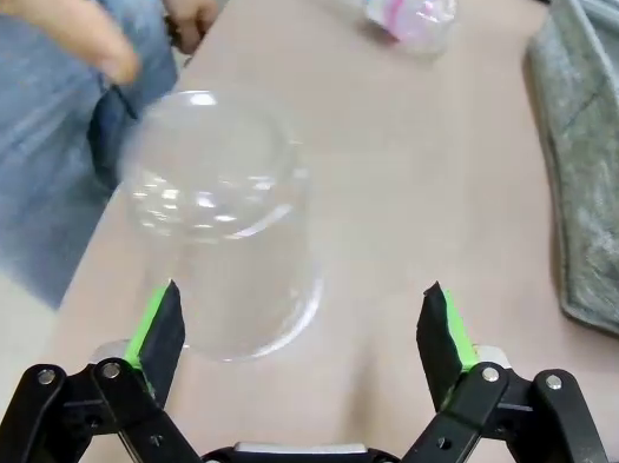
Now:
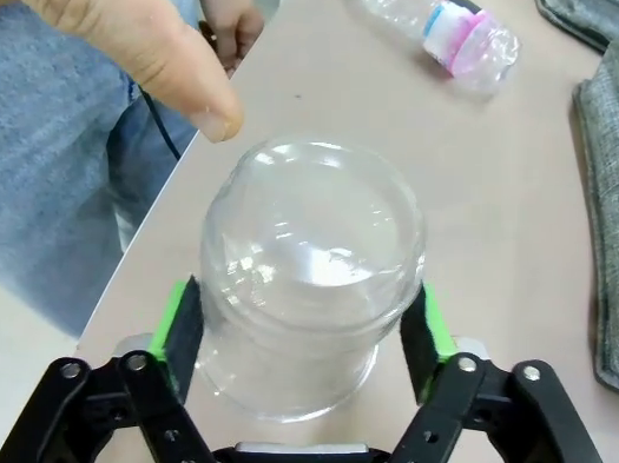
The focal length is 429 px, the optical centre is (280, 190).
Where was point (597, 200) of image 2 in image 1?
[551, 142]
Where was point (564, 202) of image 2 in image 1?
[516, 146]
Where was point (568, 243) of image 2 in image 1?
[522, 183]
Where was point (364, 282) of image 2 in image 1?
[265, 194]
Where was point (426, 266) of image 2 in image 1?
[372, 211]
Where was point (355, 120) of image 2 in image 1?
[302, 87]
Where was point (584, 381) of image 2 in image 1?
[549, 315]
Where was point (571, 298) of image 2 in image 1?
[528, 235]
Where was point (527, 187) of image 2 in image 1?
[476, 135]
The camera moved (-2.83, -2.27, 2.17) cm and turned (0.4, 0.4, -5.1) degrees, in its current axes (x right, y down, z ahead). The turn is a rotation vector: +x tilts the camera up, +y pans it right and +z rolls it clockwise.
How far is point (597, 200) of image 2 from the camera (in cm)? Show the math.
Match in image 1: (551, 142)
Lens distortion: too large to triangulate
Depth by eye ≈ 24.4 cm
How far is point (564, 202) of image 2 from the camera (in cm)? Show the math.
Match in image 1: (516, 146)
Lens distortion: too large to triangulate
Depth by eye ≈ 24.9 cm
